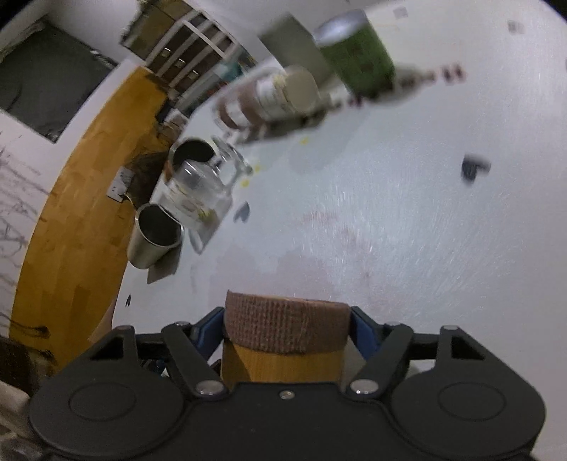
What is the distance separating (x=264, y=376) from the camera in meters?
0.095

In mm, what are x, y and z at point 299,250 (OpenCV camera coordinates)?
(10, 4, 240)

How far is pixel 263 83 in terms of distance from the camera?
29.8cm

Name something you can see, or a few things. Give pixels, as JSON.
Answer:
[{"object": "brown woven band", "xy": [285, 340]}]

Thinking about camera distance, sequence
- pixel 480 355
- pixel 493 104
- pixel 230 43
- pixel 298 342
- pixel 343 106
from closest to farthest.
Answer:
pixel 480 355, pixel 298 342, pixel 493 104, pixel 343 106, pixel 230 43

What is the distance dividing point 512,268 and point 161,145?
150.0 cm

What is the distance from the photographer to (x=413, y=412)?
4.4cm

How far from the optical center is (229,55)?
0.947 meters

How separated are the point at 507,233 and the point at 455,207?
0.144 feet

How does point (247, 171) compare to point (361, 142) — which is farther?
point (247, 171)

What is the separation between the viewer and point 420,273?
16.3 cm

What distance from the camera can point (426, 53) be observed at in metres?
0.231

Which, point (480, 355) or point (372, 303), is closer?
point (480, 355)

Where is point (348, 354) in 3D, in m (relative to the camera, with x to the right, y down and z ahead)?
(0.037, 0.068, 0.155)

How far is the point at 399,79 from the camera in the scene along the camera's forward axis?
0.799ft

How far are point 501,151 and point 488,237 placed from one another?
2.98 inches

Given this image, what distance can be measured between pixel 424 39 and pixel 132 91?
1478 mm

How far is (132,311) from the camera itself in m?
0.444
